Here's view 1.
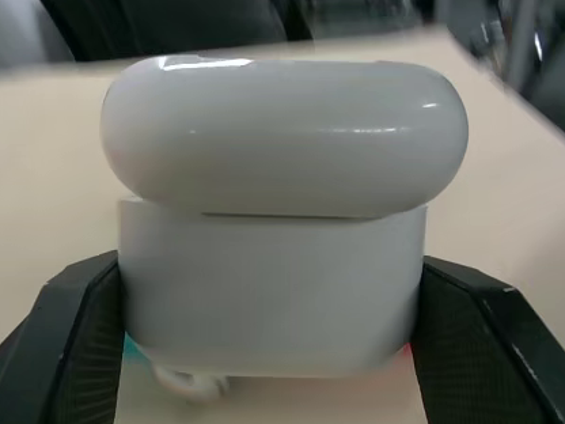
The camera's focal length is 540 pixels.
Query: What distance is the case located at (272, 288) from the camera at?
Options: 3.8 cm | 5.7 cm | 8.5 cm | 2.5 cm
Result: 8.5 cm
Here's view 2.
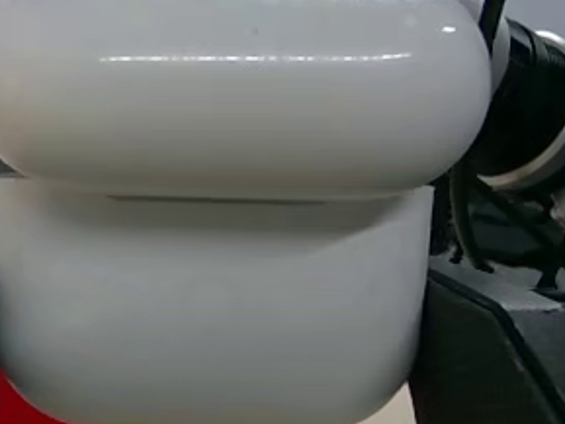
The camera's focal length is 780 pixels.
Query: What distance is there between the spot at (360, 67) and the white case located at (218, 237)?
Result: 2.3 cm
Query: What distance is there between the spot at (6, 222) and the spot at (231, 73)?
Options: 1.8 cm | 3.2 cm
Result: 3.2 cm
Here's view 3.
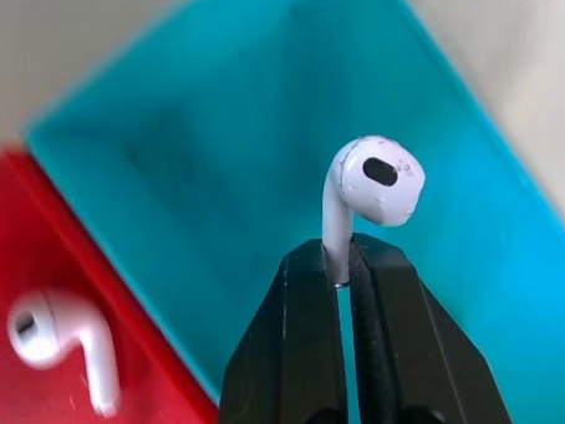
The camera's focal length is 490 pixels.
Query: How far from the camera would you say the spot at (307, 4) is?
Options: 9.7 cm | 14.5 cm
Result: 14.5 cm
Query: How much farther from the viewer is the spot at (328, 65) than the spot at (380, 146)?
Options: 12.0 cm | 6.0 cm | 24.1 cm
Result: 6.0 cm
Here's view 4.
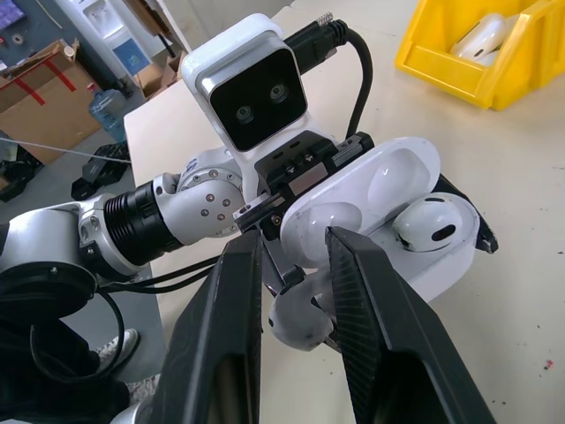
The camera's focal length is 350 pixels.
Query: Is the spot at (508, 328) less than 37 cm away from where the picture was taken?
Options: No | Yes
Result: Yes
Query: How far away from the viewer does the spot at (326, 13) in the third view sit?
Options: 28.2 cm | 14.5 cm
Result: 14.5 cm
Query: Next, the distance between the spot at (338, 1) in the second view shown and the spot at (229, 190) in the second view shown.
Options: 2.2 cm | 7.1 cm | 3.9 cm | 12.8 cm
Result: 2.2 cm
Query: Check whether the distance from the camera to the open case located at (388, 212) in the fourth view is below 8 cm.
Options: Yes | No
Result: No
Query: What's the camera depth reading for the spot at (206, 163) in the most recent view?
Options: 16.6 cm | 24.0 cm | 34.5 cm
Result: 24.0 cm
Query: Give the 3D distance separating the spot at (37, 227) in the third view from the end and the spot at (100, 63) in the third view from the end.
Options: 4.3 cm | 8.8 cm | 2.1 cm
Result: 2.1 cm
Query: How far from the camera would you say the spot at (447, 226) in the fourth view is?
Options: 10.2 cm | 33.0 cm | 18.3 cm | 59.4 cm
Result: 10.2 cm
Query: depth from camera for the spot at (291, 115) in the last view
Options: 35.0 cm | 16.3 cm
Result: 16.3 cm
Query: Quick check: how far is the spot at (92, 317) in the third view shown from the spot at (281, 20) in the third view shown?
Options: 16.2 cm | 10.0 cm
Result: 10.0 cm
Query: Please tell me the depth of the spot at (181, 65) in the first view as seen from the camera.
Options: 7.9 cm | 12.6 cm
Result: 7.9 cm
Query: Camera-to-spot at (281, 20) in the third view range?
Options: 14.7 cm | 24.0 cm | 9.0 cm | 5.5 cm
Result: 14.7 cm
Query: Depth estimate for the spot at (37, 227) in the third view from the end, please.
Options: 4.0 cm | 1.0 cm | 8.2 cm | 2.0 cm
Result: 8.2 cm
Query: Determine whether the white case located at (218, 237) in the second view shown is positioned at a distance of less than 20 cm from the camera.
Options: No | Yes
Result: Yes
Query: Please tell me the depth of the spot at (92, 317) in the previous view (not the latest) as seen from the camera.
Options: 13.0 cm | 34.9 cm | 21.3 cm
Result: 13.0 cm
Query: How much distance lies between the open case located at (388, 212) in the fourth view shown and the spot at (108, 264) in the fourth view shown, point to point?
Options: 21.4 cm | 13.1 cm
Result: 21.4 cm
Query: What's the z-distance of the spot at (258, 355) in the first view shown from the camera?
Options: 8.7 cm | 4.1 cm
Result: 8.7 cm
